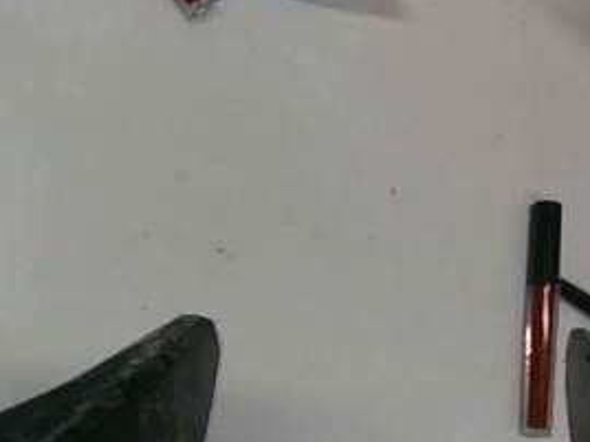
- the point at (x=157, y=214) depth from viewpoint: 12.0 in
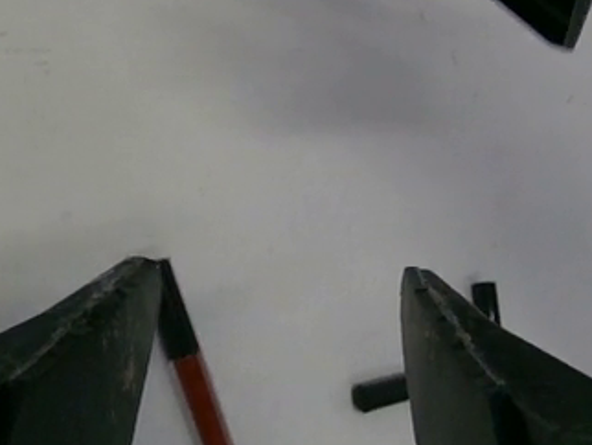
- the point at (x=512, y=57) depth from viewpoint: 20.1 in
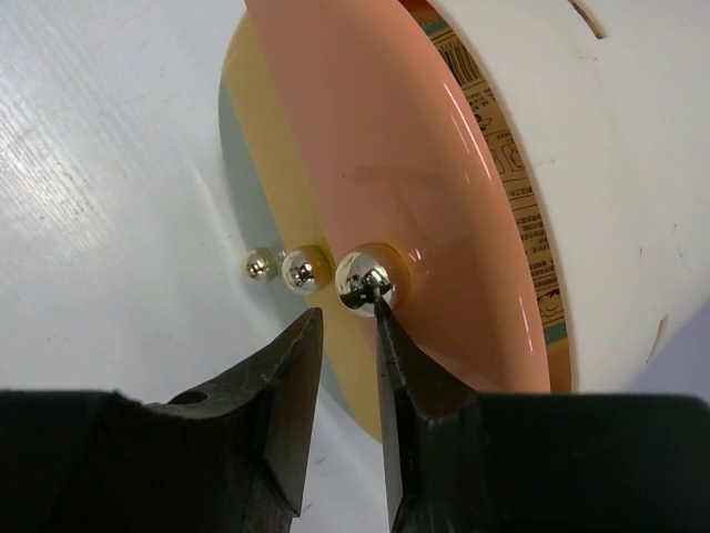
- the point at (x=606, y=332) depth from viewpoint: 5.0 in
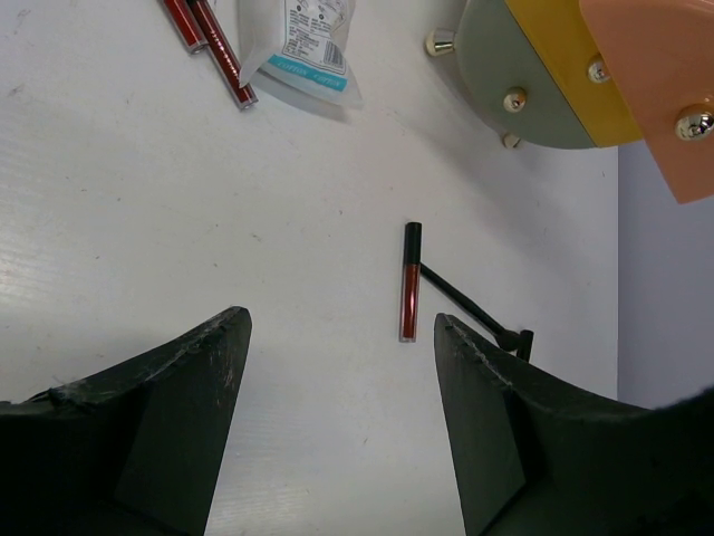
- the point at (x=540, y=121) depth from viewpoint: 17.6 in
